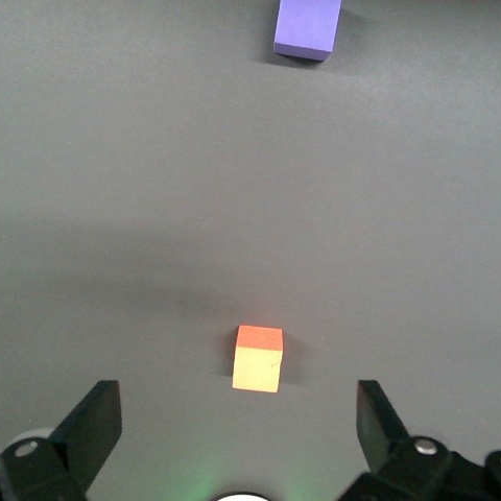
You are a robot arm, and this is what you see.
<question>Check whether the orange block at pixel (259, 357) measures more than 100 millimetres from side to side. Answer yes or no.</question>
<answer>no</answer>
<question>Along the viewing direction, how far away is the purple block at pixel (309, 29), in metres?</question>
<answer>The camera is 0.418 metres from the purple block at pixel (309, 29).</answer>
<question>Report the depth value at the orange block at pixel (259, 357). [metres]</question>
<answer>Approximately 0.518 metres.</answer>
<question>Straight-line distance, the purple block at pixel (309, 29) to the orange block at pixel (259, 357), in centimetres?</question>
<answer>I'd say 38.4 centimetres.</answer>
